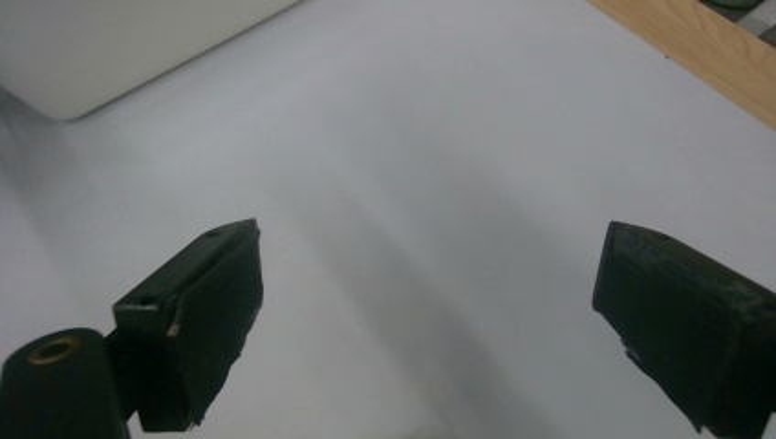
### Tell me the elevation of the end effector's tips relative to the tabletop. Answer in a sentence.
The tips are 119 mm up.

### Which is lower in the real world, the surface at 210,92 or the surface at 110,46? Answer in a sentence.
It's the surface at 210,92.

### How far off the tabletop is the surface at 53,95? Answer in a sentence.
Its height is 29 mm.

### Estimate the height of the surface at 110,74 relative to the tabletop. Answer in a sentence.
It's 25 mm up.

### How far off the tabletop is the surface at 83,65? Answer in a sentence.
Its height is 39 mm.

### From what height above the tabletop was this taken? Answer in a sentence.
It's 225 mm up.

